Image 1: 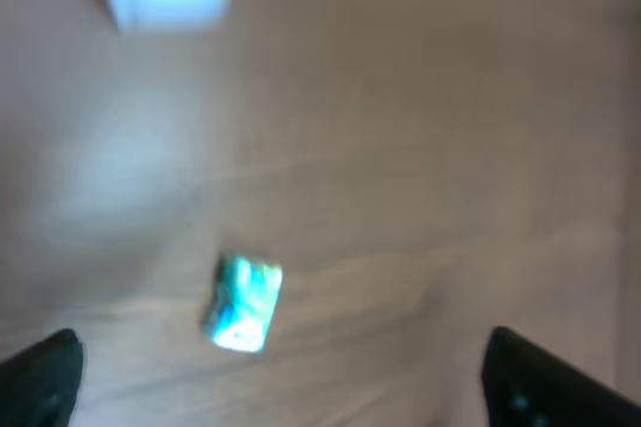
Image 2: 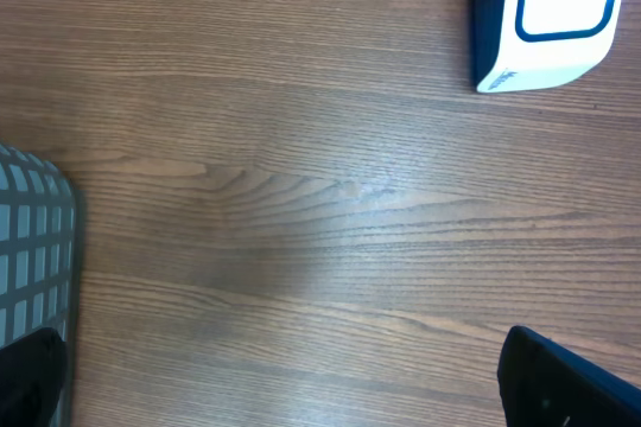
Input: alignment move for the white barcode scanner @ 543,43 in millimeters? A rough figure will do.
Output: You'd go 218 millimeters right and 61 millimeters up.
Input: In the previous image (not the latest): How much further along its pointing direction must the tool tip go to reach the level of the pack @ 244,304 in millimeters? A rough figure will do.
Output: Something like 182 millimeters.
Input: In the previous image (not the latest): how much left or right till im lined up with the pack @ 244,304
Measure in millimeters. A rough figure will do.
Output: Something like 22 millimeters left.
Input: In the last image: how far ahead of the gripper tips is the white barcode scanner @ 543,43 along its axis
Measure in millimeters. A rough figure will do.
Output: The white barcode scanner @ 543,43: 265 millimeters.
